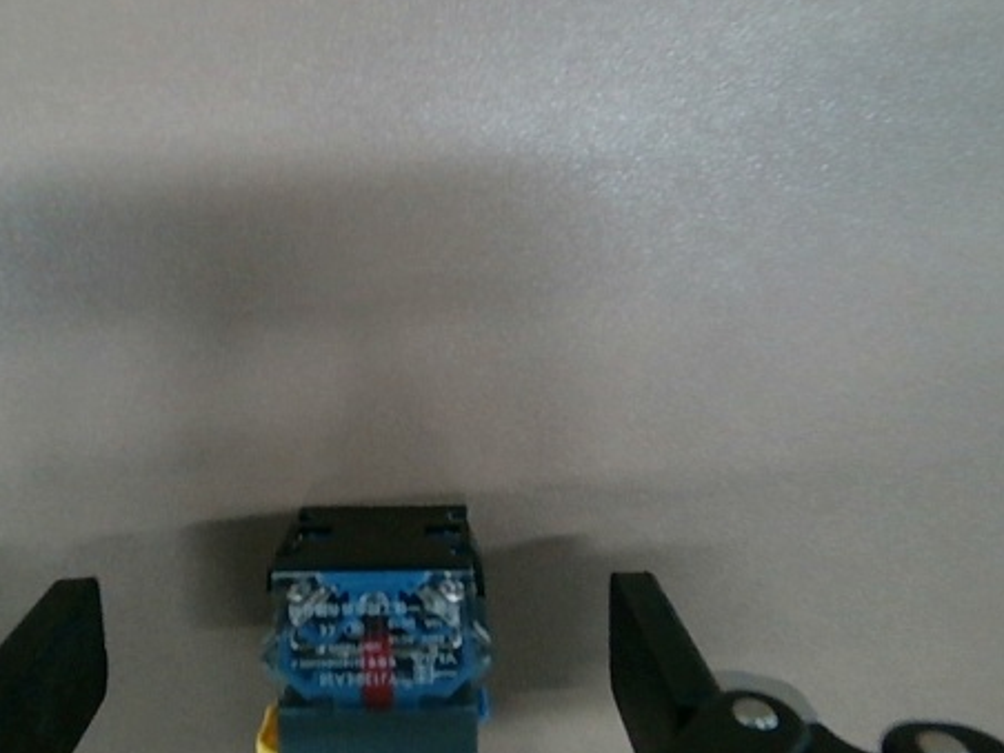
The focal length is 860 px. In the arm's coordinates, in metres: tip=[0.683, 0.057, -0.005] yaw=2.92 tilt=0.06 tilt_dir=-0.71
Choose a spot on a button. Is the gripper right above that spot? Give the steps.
Button: at (369, 658)
Spot straight below the gripper: (357, 587)
Gap right in the image: about 0.006 m
Gap up in the image: about 0.001 m
Image right, in the arm's axes = (cos(yaw), sin(yaw)) = (cos(2.92), sin(2.92)) = (-0.976, 0.220)
Image up, in the arm's axes = (-sin(yaw), cos(yaw)) = (-0.220, -0.976)
Move = gap right * image right + gap up * image up = 0.006 * (-0.976, 0.220) + 0.001 * (-0.220, -0.976) = (-0.006, 0.000) m
Goal = tip + move = (0.683, 0.057) + (-0.006, 0.000) = (0.677, 0.057) m
Length of the move = sqrt((-0.006)^2 + 0.000^2) = 0.006 m
Lined up (within 0.02 m)? 0.006 < 0.02, so yes
